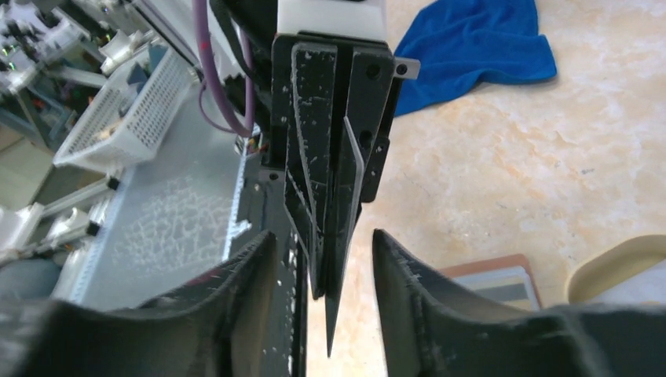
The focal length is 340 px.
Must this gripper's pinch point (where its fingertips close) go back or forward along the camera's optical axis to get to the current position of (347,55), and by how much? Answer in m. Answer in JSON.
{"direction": "forward", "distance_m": 0.021}

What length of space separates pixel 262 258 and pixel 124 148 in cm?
73.6

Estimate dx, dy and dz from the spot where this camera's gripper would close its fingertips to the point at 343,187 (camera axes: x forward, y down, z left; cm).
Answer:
(1.6, -2.2, -0.9)

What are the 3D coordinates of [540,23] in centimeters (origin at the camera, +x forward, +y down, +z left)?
(44.1, -21.9, -27.2)

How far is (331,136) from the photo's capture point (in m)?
0.170

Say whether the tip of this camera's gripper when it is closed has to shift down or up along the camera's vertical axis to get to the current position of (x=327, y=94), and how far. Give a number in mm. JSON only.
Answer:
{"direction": "up", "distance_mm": 67}

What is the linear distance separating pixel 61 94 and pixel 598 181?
3.924 metres

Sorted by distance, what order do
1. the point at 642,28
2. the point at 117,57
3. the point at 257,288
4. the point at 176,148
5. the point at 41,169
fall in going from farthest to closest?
1. the point at 41,169
2. the point at 117,57
3. the point at 176,148
4. the point at 642,28
5. the point at 257,288

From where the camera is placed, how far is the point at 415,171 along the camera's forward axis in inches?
16.35

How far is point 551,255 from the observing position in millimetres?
298

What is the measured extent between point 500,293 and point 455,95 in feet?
0.868

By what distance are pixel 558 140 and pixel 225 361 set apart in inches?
15.21

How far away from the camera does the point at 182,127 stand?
785 mm

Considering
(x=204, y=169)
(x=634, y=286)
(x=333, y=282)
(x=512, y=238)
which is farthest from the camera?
(x=204, y=169)

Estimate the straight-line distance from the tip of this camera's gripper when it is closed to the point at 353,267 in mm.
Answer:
252

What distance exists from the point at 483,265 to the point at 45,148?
4.185 meters

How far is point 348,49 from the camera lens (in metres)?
0.168

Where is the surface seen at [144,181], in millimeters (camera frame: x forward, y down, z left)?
(735, -20, 411)

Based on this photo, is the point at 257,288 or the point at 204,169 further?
the point at 204,169

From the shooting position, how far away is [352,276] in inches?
15.16

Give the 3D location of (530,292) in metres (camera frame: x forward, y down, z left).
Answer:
(0.276, 0.083, -0.161)

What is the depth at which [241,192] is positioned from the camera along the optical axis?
1.815ft

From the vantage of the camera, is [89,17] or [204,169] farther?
[89,17]

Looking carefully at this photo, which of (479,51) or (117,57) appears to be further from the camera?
(117,57)

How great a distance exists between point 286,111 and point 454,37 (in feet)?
1.333

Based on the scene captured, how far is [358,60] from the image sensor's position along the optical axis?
0.524 ft

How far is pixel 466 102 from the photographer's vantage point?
433 millimetres
